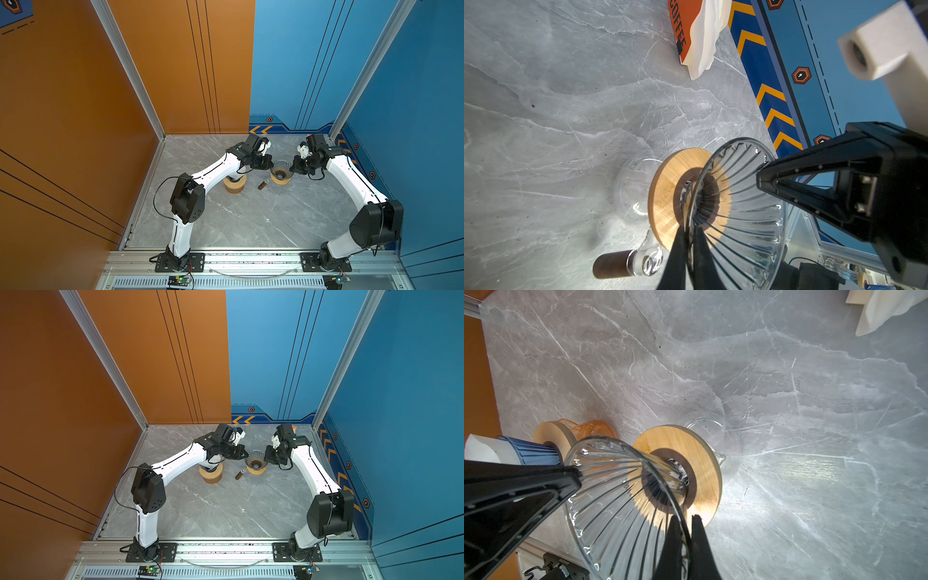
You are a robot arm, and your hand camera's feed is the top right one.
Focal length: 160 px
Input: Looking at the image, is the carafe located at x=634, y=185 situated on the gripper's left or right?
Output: I'd say left.
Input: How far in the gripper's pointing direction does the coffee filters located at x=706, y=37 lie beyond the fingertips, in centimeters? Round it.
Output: Around 26 cm to go.
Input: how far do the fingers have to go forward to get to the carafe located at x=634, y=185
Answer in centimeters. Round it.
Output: 13 cm.
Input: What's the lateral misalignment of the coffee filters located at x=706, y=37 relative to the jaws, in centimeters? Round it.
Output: Roughly 3 cm right.
